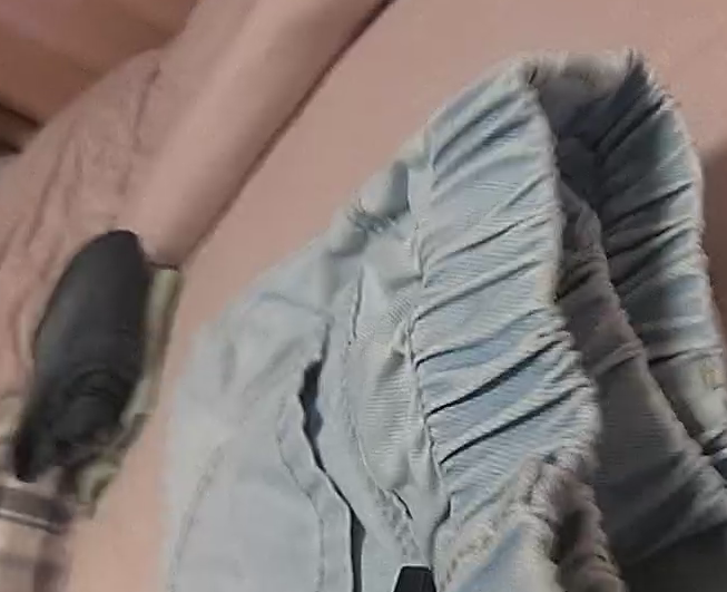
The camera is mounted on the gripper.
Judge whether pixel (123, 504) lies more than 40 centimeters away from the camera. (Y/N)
Y
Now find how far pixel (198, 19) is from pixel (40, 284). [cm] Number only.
50.3
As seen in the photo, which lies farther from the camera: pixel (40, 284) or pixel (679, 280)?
pixel (40, 284)
